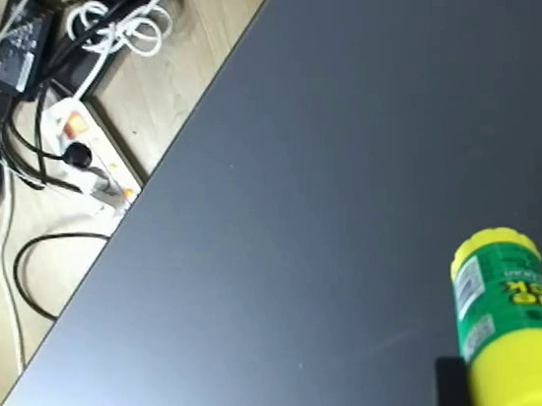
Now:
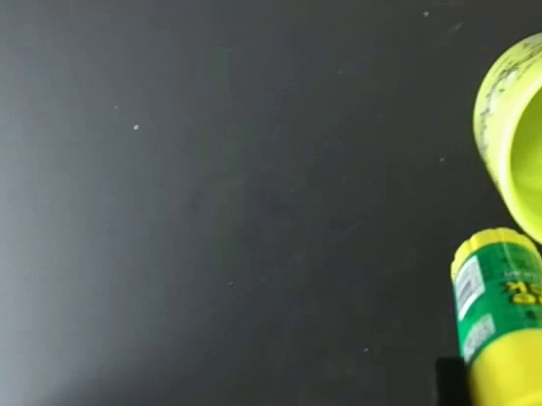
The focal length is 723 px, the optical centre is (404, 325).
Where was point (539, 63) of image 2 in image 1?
out of view
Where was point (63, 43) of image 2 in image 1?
[537, 169]
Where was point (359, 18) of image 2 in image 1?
out of view
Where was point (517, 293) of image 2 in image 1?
moved
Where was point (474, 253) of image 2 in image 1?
moved
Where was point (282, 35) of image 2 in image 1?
out of view
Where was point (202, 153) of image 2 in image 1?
out of view
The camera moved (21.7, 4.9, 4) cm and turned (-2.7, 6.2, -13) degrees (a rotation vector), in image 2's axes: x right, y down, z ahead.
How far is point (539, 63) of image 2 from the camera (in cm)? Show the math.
Same point in image 1: out of view, so can't triangulate
Depth ≈ 29.5 cm
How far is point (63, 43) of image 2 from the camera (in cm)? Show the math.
Same point in image 1: (537, 169)
Lens distortion: small
With the camera's turn undone = (537, 169) rotated by (2.7, -6.2, 13) degrees = (494, 161)
Disparity in x = 494 - 63 = 431 px
Pixels from centre = 494 - 404 = 90 px
Depth = (focal length · move right - pixels from centre · move ahead) / disparity = (723 · 21.7 - 90 · 4) / 431 = (15689.1 - 360) / 431 = 15329.1 / 431 = 35.6 cm
